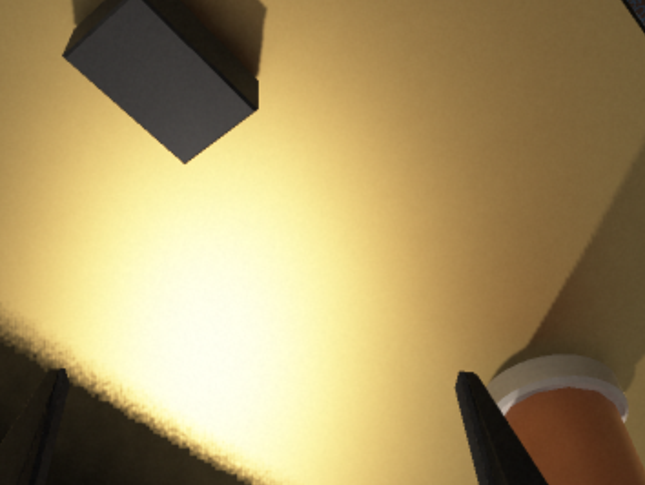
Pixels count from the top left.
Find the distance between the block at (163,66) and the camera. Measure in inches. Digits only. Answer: 12.1
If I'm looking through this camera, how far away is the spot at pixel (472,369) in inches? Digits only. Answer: 19.6
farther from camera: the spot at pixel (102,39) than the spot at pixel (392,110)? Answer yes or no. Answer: No
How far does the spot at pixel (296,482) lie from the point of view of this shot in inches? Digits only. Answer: 22.7
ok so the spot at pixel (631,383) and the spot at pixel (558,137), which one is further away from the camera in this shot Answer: spot at pixel (631,383)
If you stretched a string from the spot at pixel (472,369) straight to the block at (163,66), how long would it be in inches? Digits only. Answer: 11.6
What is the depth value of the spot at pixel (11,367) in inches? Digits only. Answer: 18.6
